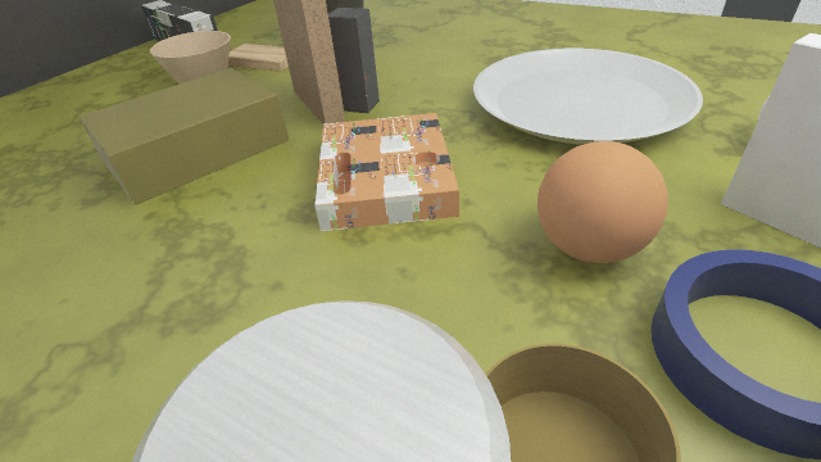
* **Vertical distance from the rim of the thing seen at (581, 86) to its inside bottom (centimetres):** 1.4 cm
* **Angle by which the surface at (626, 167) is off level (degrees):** 22 deg
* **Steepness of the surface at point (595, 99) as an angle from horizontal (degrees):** 0 deg
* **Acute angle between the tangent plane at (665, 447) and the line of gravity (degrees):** 2 deg
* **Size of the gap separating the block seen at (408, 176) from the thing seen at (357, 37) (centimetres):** 5.4 cm
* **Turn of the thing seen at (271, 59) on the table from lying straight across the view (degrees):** 23 deg
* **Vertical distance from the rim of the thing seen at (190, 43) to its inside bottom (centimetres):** 3.8 cm
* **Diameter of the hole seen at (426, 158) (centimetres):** 1.9 cm
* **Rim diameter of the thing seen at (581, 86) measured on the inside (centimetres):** 18.0 cm
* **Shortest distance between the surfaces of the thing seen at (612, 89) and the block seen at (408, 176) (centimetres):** 4.2 cm
